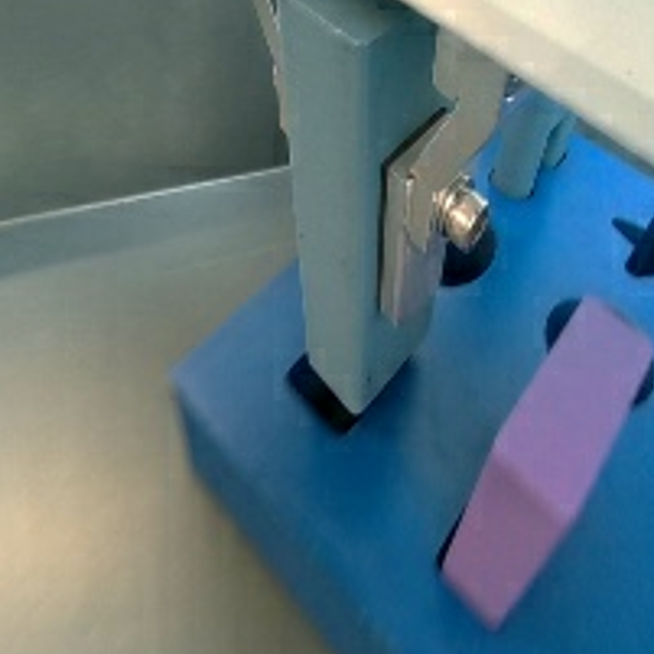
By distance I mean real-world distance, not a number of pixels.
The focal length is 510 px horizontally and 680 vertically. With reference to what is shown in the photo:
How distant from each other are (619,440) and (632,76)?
138mm

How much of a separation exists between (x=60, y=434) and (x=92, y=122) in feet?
0.445

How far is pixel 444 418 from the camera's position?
0.174m

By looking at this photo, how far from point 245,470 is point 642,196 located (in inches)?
8.54

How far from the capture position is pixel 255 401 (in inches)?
6.90

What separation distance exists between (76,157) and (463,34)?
26.8 centimetres

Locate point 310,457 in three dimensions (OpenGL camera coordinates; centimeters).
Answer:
(-0.5, -3.2, -16.5)

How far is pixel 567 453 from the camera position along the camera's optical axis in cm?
11.0

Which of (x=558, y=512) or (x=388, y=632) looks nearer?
(x=558, y=512)

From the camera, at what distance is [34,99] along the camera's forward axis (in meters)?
0.271

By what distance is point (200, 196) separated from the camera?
0.310 m

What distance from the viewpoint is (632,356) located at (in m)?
0.125

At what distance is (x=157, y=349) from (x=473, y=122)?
0.621 feet

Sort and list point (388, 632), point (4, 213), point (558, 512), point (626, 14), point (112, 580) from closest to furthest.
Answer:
point (626, 14), point (558, 512), point (388, 632), point (112, 580), point (4, 213)

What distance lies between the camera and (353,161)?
0.375 feet

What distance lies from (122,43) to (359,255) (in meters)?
0.208

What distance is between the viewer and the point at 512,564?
12.0 cm

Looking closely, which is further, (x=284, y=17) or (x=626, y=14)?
(x=284, y=17)

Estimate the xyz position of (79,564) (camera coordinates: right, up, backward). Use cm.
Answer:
(-9.4, -6.8, -19.3)

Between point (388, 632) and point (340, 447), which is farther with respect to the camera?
point (340, 447)

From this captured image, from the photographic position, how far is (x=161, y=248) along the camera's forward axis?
0.935 feet

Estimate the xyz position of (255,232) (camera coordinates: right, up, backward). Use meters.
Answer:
(-0.041, 0.041, -0.295)

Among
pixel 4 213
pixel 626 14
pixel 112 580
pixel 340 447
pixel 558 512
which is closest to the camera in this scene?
pixel 626 14
